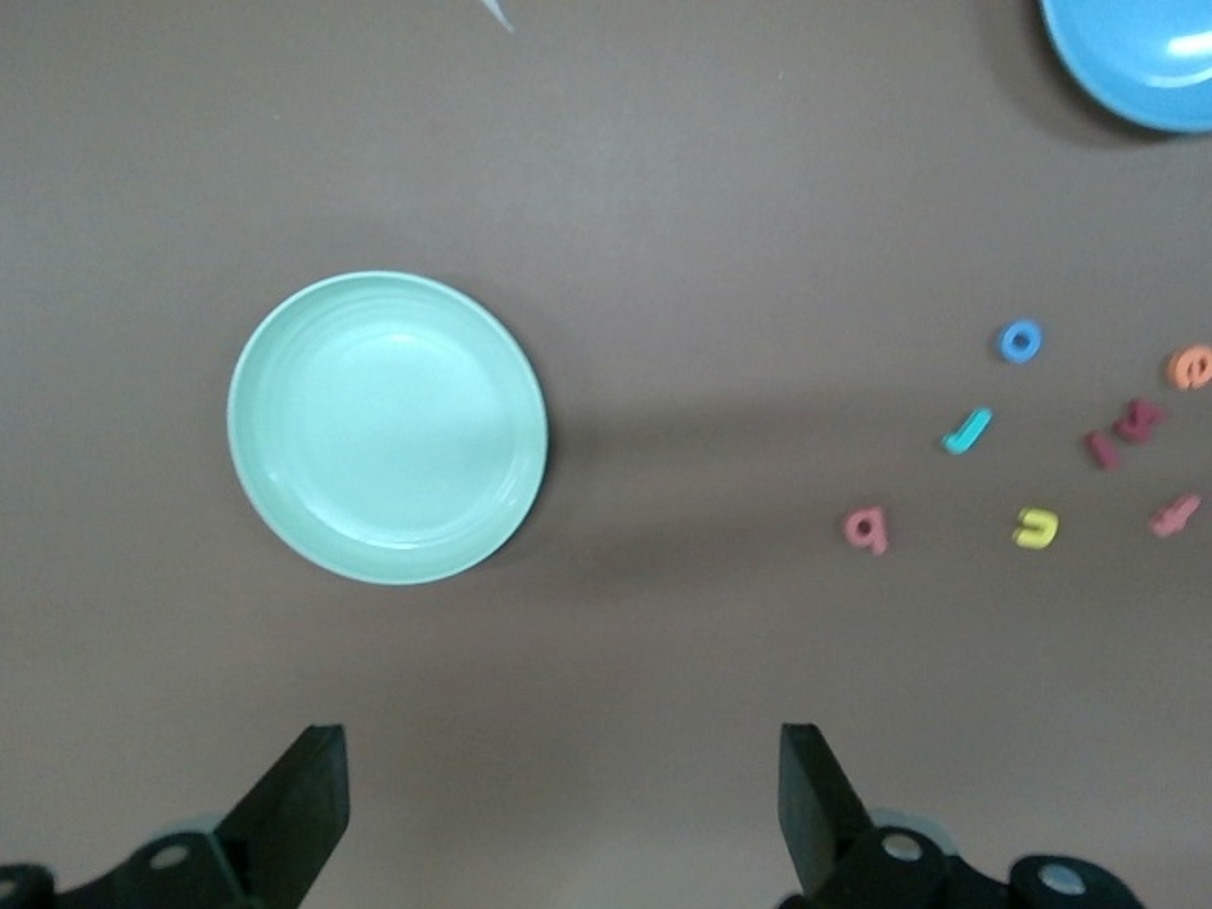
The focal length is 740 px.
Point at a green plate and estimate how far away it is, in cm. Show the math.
Position in the image: (389, 417)
Edge pixels: (228, 428), (546, 428)
Size in the image = 546 - 228 = 318 px
Actual size: about 19.8 cm
Distance from the camera = focal length * actual size / size in the image = 740 * 19.8 / 318 = 46.1 cm
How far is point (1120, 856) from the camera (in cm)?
56.1
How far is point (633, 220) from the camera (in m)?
0.452
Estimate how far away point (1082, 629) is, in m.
0.518
